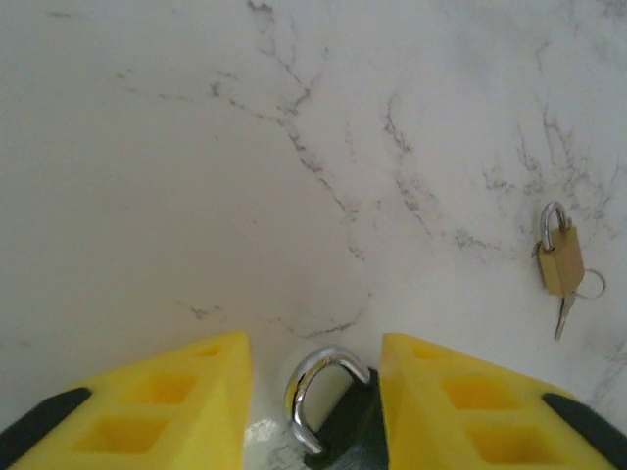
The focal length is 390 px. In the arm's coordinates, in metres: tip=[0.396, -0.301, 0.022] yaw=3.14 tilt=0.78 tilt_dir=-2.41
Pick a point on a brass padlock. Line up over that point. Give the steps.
Brass padlock: pixel (559, 257)
Spot straight below the gripper: (295, 343)
Error right in the picture ≈ 0.135 m
Error up in the picture ≈ 0.018 m
Picture right, in the arm's axes = (cos(yaw), sin(yaw)) = (cos(3.14), sin(3.14)) = (-1.000, 0.002)
Picture up, in the arm's axes = (-sin(yaw), cos(yaw)) = (-0.002, -1.000)
Move = error right * picture right + error up * picture up = 0.135 * (-1.000, 0.002) + 0.018 * (-0.002, -1.000) = (-0.135, -0.018) m
New position = tip + move = (0.396, -0.301) + (-0.135, -0.018) = (0.261, -0.319) m
Distance to move = sqrt((-0.135)^2 + (-0.018)^2) = 0.136 m
Lined up before moving (within 0.02 m)? 0.136 >= 0.02, so no
